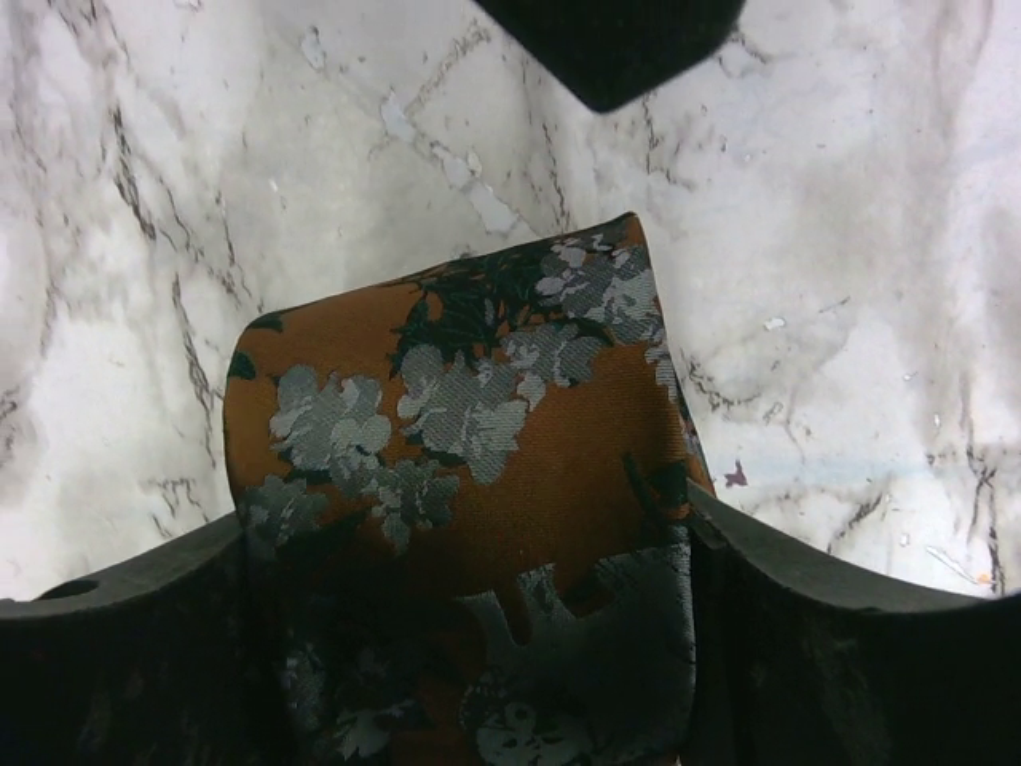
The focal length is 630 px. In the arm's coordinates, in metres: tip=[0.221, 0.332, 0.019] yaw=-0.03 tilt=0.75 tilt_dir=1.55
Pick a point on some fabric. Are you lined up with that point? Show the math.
Fabric: at (463, 442)
Spot straight below the gripper: (491, 469)
Gap right in the picture: about -0.001 m
Gap up in the picture: about 0.018 m
Picture right, in the arm's axes = (cos(yaw), sin(yaw)) = (cos(-0.03), sin(-0.03)) = (1.000, -0.030)
Picture up, in the arm's axes = (-sin(yaw), cos(yaw)) = (0.030, 1.000)
Move = gap right * picture right + gap up * picture up = -0.001 * (1.000, -0.030) + 0.018 * (0.030, 1.000) = (0.000, 0.018) m
Target = tip + move = (0.221, 0.332) + (0.000, 0.018) = (0.221, 0.350) m
Distance to move = sqrt(0.000^2 + 0.018^2) = 0.018 m
Lined up (within 0.02 m)? 0.018 < 0.02, so yes
